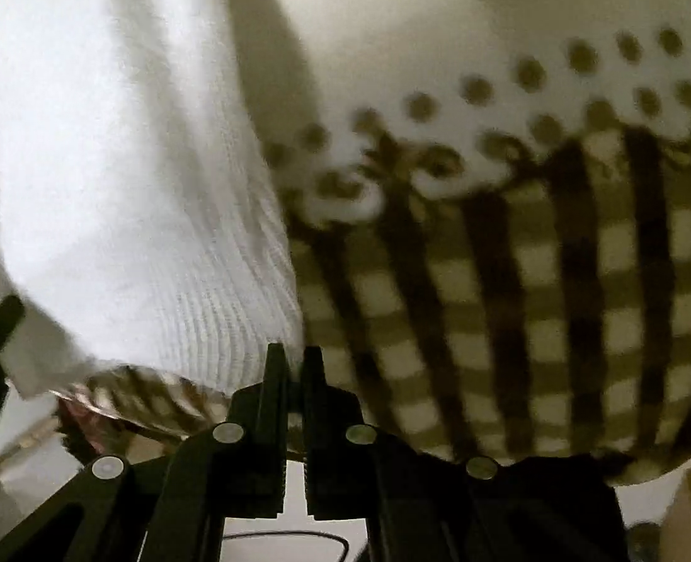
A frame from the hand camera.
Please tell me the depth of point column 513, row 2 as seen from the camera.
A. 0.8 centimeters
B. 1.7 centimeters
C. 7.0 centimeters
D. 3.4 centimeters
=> C. 7.0 centimeters
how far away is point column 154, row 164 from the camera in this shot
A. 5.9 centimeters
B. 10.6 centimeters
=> B. 10.6 centimeters
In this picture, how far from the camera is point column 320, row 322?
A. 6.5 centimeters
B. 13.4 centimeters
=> B. 13.4 centimeters
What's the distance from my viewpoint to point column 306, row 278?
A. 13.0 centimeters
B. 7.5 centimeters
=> A. 13.0 centimeters
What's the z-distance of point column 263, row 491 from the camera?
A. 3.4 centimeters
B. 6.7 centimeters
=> B. 6.7 centimeters
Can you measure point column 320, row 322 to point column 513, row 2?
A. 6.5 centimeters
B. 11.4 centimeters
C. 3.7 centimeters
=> B. 11.4 centimeters
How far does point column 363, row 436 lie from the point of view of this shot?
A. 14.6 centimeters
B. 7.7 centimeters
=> B. 7.7 centimeters
